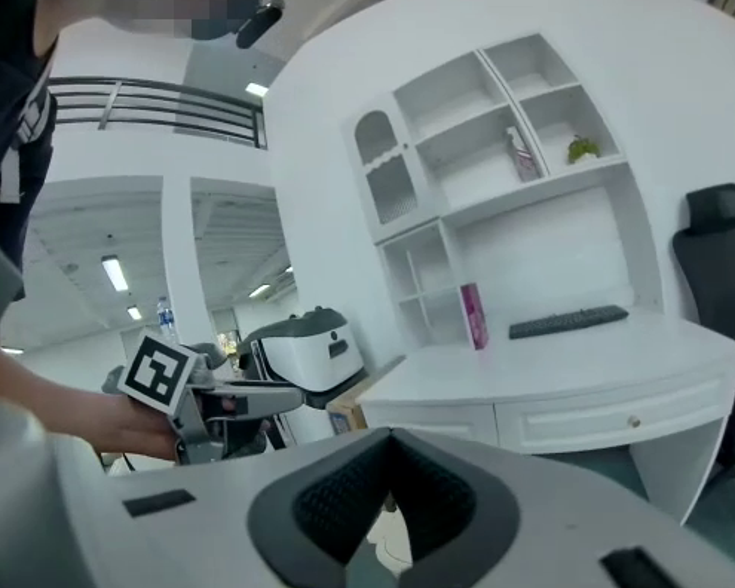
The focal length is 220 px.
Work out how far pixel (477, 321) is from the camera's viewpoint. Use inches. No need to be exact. 31 in.
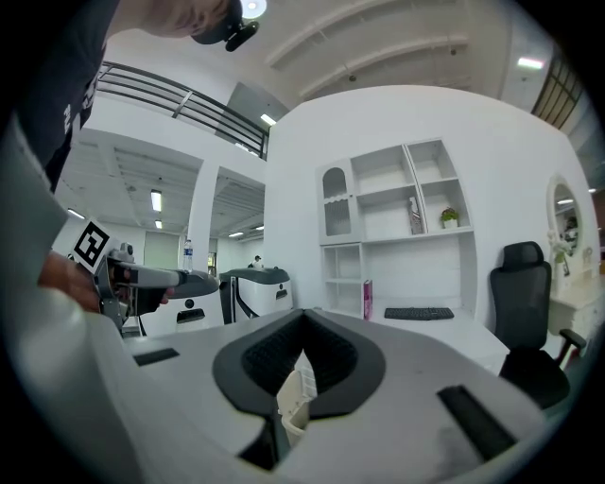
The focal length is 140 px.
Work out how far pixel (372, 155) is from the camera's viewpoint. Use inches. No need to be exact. 38 in.
